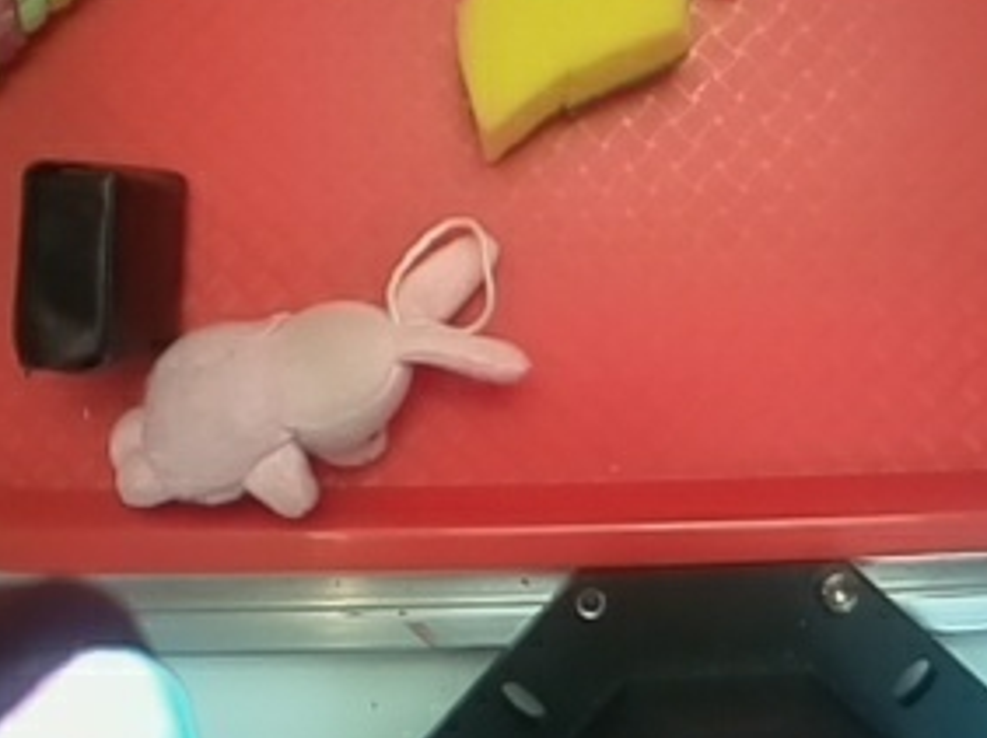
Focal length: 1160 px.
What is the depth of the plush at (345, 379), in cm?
27.4
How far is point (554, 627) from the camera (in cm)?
26.7
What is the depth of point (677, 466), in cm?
29.0
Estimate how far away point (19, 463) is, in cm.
28.7
